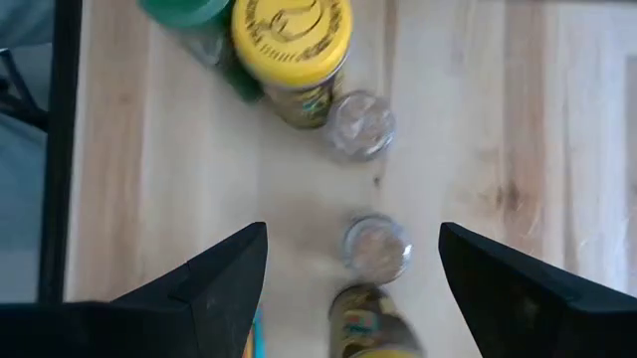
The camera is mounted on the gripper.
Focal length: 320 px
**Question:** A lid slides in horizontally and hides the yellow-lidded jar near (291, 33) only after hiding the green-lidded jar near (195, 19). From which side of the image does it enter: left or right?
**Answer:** Left.

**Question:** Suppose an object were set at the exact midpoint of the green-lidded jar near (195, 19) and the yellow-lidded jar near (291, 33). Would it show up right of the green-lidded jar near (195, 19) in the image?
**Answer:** Yes.

